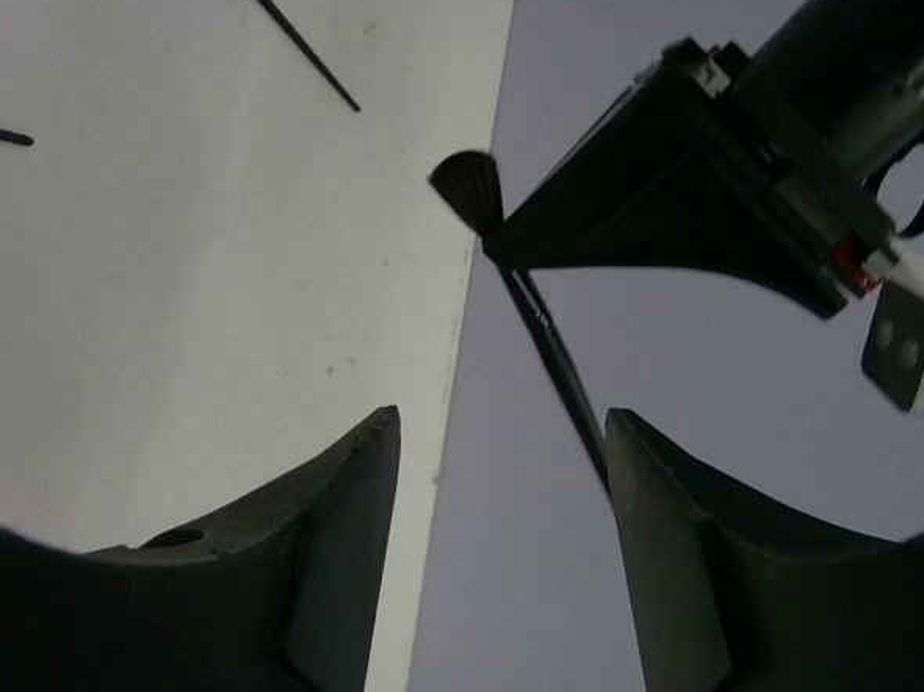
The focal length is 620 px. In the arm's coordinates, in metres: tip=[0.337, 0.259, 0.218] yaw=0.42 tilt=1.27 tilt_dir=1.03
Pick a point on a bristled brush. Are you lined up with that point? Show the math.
Bristled brush: at (464, 179)
Spot straight below the gripper: left of the picture
Gap right in the picture ≈ 0.074 m
Gap up in the picture ≈ 0.052 m
Picture right, in the arm's axes = (cos(yaw), sin(yaw)) = (cos(0.42), sin(0.42)) = (0.913, 0.408)
Picture up, in the arm's axes = (-sin(yaw), cos(yaw)) = (-0.408, 0.913)
Move = gap right × picture right + gap up × picture up = 0.074 × (0.913, 0.408) + 0.052 × (-0.408, 0.913) = (0.046, 0.078) m
Goal = tip + move = (0.337, 0.259) + (0.046, 0.078) = (0.383, 0.337) m
Distance to move = √(0.046² + 0.078²) = 0.091 m
Lined up (within 0.02 m)? 0.091 ≥ 0.02, so no
